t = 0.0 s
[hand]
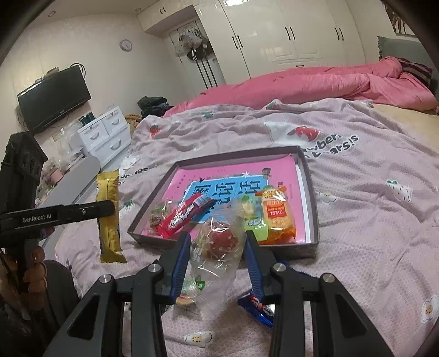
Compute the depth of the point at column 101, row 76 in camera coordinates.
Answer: 1.293 m.
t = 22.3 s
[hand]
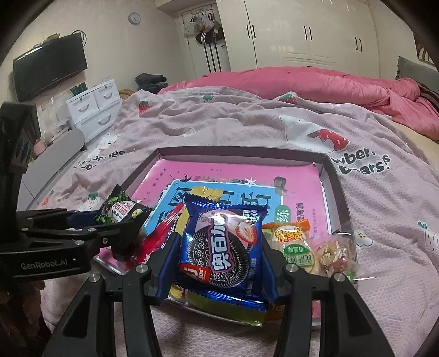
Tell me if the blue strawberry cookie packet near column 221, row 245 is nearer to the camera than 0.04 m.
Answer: No.
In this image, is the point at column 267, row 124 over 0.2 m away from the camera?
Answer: Yes.
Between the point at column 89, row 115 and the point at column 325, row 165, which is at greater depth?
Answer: The point at column 89, row 115.
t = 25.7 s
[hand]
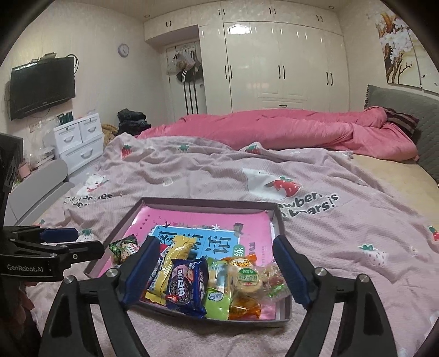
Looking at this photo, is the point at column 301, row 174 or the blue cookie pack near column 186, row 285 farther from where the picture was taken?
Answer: The point at column 301, row 174.
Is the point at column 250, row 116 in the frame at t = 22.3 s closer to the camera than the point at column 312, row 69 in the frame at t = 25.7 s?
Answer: Yes.
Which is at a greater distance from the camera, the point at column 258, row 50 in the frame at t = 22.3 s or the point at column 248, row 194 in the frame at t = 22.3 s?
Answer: The point at column 258, row 50 in the frame at t = 22.3 s.
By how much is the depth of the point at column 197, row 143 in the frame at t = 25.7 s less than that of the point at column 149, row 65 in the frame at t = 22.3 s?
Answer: 1.125 m.
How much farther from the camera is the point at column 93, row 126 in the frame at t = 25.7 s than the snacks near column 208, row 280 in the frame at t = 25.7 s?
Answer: 0.983 m.
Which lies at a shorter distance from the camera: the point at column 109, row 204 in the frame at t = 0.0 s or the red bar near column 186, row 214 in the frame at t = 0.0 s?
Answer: The point at column 109, row 204 in the frame at t = 0.0 s.
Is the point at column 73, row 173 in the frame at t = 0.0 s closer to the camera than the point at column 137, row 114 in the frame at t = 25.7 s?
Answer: Yes.
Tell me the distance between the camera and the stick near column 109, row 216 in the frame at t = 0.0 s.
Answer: 0.164 m.
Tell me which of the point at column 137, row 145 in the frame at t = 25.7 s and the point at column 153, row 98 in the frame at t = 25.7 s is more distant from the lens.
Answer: The point at column 153, row 98 in the frame at t = 25.7 s.
